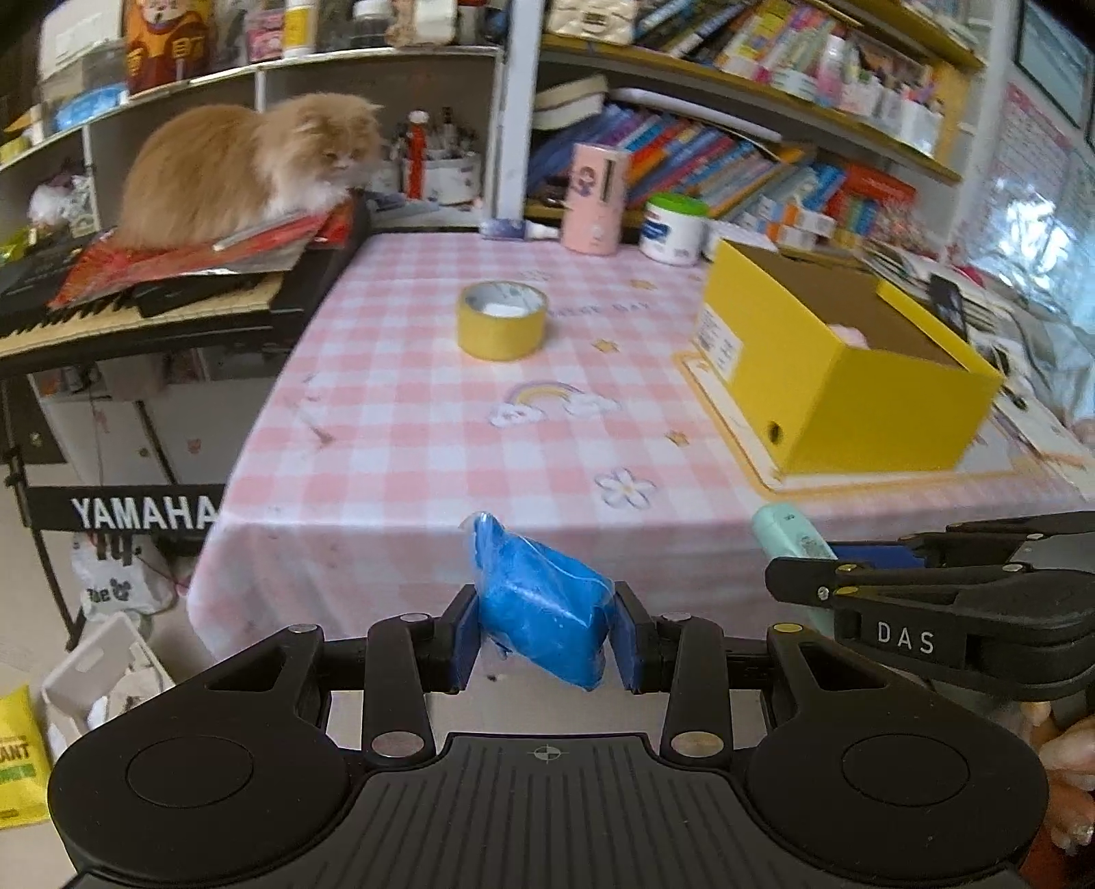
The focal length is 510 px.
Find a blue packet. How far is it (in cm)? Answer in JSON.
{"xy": [545, 606], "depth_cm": 12.8}
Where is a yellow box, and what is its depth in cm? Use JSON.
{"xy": [907, 403], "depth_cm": 33.3}
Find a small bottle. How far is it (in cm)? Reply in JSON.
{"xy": [416, 134], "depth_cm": 60.9}
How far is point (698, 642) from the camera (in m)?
0.089
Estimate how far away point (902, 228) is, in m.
0.804
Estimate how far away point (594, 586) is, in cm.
13.4
